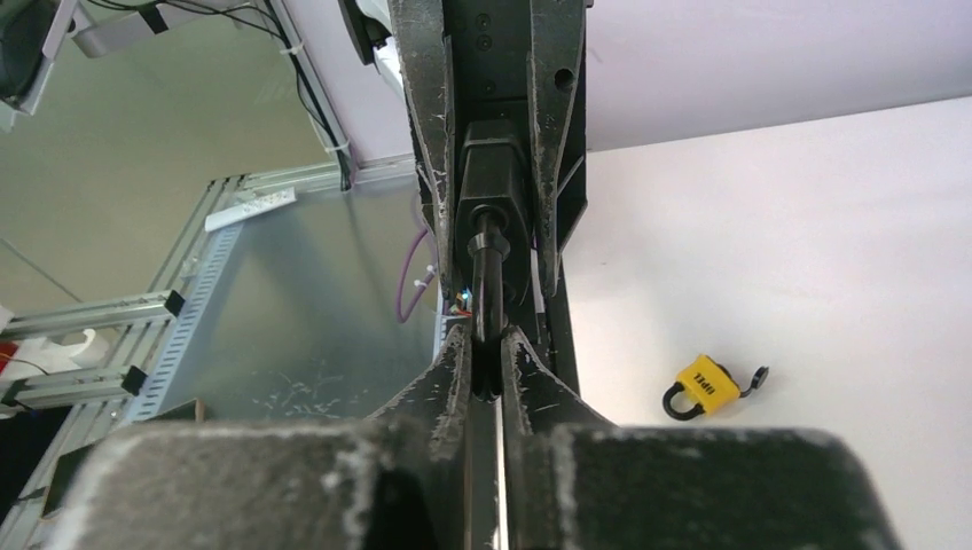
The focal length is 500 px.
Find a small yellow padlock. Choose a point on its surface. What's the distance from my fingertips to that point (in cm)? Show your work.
Where the fingertips would meet: pixel (487, 335), depth ≈ 14.9 cm
Small yellow padlock: pixel (706, 383), depth ≈ 45.0 cm
Ahead = object depth - fingertip depth = 45.0 - 14.9 = 30.1 cm
Right of the fingertips ≈ 19.9 cm
Down from the fingertips ≈ 8.1 cm
Straight-line distance = √(ahead² + right² + down²) = √(30.1² + 19.9² + 8.1²) = 37.0 cm
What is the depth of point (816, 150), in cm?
66.1
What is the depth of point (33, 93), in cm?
41.6
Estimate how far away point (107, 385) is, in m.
0.59
